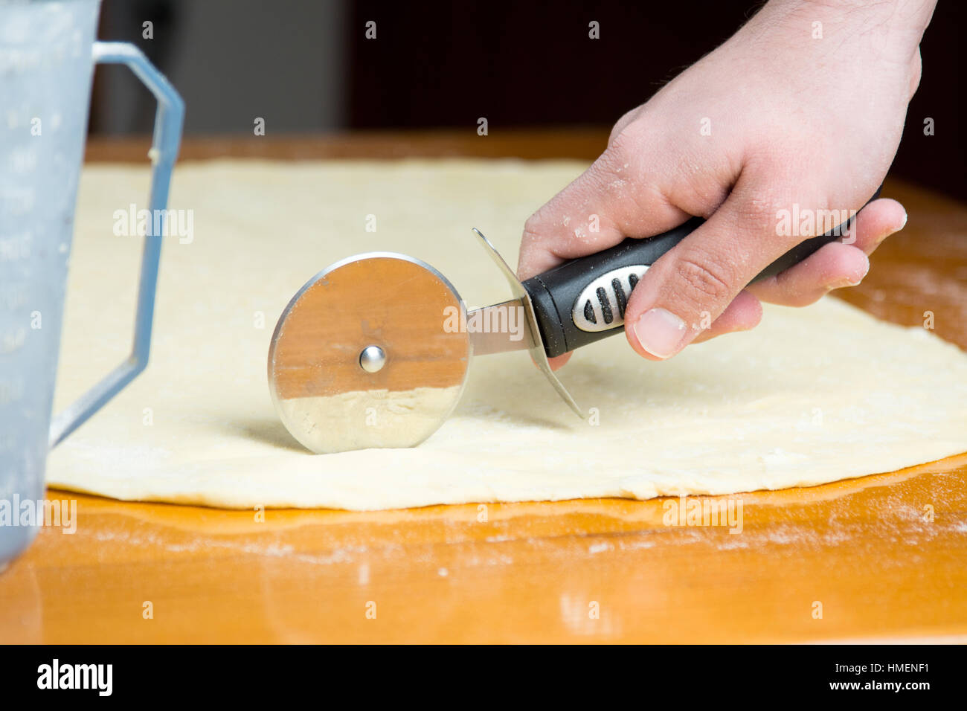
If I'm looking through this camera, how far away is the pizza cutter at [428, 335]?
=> 47.8 cm.
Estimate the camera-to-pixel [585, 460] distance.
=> 49.9 cm.
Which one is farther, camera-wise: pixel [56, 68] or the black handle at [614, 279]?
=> The black handle at [614, 279].
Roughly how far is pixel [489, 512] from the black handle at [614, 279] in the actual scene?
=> 8.7 cm.
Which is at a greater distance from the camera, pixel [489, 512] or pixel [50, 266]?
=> Pixel [489, 512].
